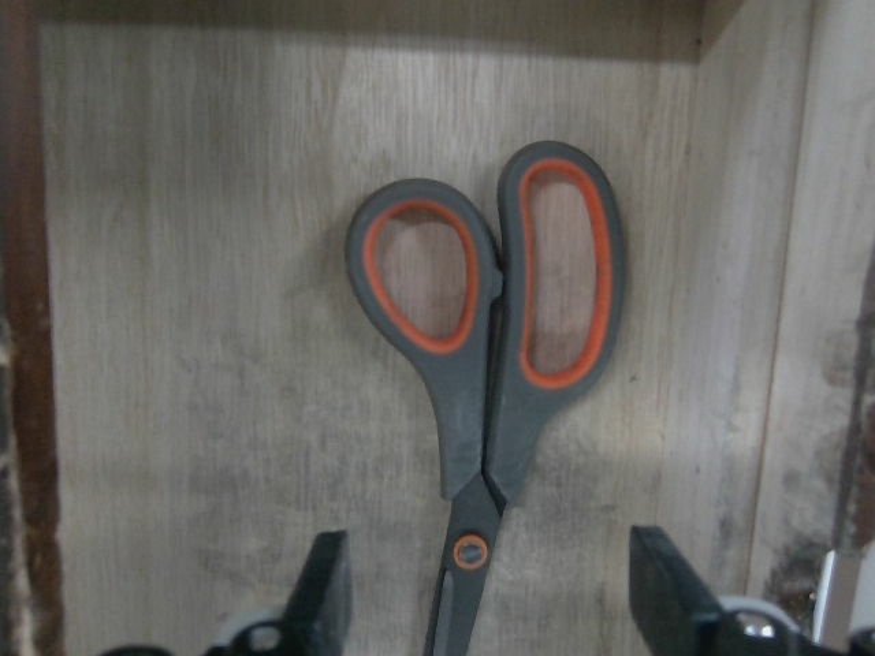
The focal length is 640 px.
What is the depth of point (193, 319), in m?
0.183
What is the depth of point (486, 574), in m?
0.196
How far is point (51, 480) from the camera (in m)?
0.111
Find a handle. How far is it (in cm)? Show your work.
Location: (527, 397)
Edges: (503, 321), (616, 326)
Size in the image = √((616 − 503)² + (326 − 321)²) = 113 px
Real size ≈ 3.4 cm
Distance from the camera = focal length × real size ÷ size in the image = 640 × 3.4 ÷ 113 = 19.3 cm
